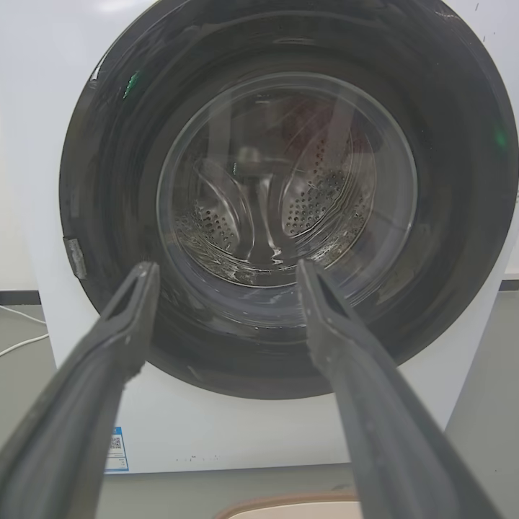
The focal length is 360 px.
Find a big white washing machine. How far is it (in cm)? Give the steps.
Position in the image: (245, 135)
Edge pixels: (27, 236), (512, 236)
Span in pixels = 512 − 27 = 485 px
True span ≈ 55.8 cm
Distance from the camera = focal length × true span ÷ span in pixels = 360 × 55.8 ÷ 485 = 41.4 cm
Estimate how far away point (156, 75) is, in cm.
32.8
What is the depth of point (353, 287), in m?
0.48
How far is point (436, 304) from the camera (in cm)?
43.5
